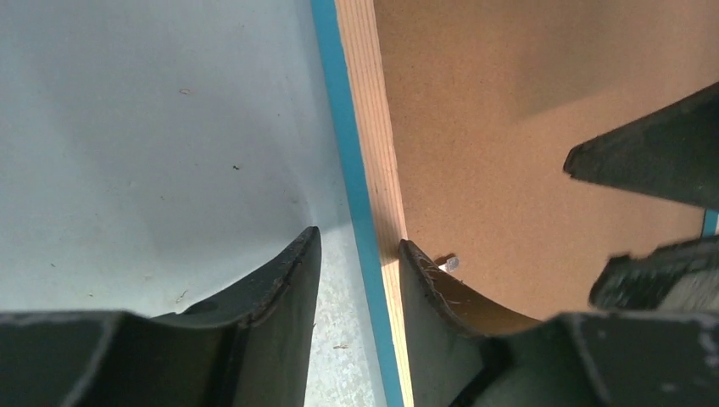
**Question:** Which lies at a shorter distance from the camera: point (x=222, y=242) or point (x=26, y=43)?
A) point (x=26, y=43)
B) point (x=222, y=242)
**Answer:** A)

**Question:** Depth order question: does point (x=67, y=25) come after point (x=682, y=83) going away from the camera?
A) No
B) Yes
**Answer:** A)

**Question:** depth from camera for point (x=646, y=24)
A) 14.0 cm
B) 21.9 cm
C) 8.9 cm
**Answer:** B)

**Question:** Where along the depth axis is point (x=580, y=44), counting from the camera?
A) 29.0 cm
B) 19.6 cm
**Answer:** B)

